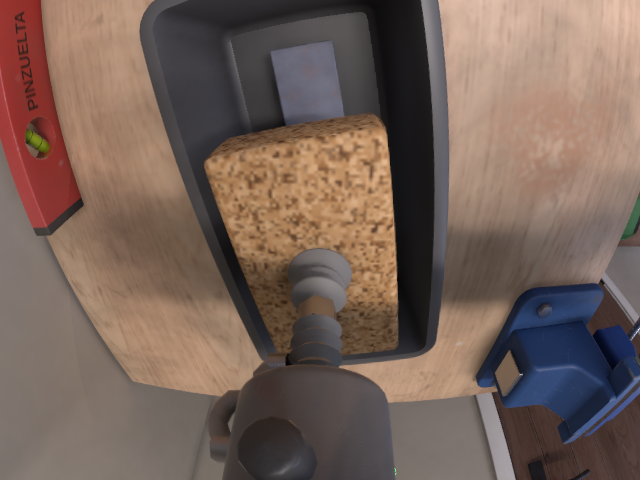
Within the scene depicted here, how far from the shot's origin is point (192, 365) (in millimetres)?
361

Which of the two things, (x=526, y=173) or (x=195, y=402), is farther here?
(x=195, y=402)

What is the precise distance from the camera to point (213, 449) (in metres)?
0.067

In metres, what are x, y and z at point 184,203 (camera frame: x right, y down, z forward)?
(-0.106, -0.029, 0.235)

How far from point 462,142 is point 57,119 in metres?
0.317

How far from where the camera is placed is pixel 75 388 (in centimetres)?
28.7

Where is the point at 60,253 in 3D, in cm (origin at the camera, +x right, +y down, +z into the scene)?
(-28.3, 1.5, 27.1)

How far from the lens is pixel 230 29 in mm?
161

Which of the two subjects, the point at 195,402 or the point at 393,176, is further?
the point at 195,402

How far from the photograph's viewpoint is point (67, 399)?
10.56 inches

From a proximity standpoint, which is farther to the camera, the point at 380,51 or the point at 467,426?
the point at 467,426

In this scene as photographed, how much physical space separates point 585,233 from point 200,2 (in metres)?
0.347

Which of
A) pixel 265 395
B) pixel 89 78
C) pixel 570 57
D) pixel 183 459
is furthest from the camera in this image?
pixel 183 459

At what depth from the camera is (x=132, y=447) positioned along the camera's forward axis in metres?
0.378

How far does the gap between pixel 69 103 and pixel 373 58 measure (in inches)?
9.15

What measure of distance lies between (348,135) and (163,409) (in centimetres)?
61.6

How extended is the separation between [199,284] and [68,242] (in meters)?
0.155

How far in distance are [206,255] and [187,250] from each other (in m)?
0.018

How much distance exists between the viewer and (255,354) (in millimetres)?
338

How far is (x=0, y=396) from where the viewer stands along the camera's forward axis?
0.171 meters

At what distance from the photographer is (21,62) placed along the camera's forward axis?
0.136 metres

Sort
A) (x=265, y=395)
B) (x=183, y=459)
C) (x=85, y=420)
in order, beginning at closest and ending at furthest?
(x=265, y=395) < (x=85, y=420) < (x=183, y=459)

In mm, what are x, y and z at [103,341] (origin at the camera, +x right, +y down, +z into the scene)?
(-299, 140, 360)
